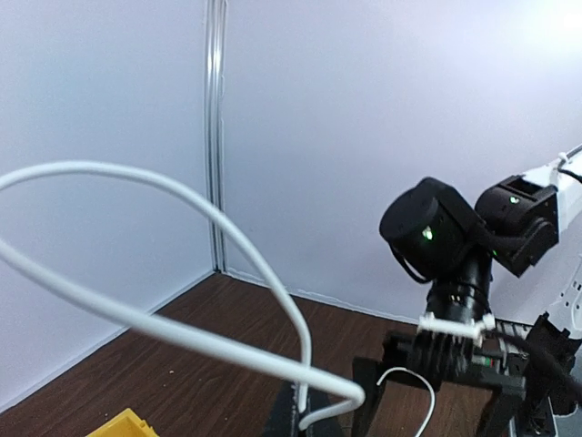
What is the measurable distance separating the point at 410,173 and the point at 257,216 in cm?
37.6

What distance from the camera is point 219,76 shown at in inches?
26.52

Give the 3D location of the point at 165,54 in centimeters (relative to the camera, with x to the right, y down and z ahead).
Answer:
(-28.6, -36.9, 54.2)

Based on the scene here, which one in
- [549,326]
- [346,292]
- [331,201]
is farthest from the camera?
[346,292]

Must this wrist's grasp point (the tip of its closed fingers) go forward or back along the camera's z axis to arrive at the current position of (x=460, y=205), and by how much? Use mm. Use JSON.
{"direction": "forward", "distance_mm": 123}

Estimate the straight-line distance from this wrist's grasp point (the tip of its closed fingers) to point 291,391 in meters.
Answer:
0.017

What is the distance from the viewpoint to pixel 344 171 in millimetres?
627

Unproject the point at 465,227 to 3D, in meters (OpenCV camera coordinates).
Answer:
(0.132, 0.000, 0.219)

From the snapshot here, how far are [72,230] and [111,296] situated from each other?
0.161 metres

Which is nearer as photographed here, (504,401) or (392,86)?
(504,401)

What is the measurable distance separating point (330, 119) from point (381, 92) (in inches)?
4.73

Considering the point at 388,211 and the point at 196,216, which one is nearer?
the point at 388,211

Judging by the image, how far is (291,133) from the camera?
0.649 meters

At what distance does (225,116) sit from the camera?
2.314 feet

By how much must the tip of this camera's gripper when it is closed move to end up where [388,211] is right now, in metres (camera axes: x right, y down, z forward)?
(0.077, -0.067, 0.167)

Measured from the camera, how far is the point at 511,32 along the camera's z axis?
39.9cm

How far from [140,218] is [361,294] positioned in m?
0.519

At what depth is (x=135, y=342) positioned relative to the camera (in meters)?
0.502

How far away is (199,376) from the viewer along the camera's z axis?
0.445 meters

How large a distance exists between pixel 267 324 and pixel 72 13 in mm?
691

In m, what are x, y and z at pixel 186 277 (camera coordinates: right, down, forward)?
(-0.283, 0.126, 0.734)

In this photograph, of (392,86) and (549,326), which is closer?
(549,326)

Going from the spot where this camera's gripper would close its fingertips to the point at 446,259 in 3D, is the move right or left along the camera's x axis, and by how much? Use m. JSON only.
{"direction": "right", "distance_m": 0.114}

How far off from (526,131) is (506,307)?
375 mm

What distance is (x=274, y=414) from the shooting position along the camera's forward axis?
6.7cm

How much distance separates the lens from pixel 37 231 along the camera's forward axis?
373 millimetres

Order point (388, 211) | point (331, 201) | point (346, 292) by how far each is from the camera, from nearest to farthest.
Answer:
point (388, 211)
point (331, 201)
point (346, 292)
